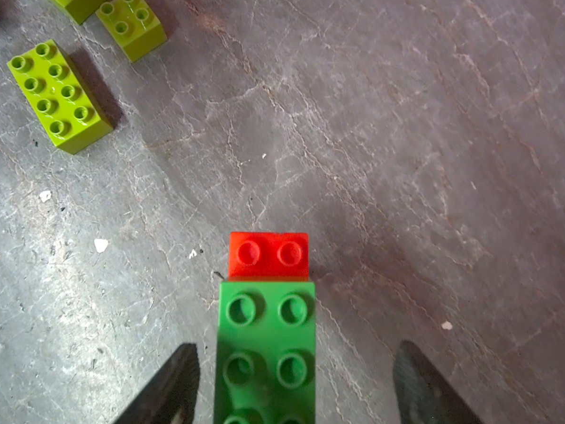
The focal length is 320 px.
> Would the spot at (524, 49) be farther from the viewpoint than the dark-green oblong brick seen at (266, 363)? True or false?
True.
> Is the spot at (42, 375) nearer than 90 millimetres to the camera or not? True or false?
False.
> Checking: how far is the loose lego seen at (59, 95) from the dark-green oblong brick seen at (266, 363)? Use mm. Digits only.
206
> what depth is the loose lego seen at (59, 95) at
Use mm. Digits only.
205
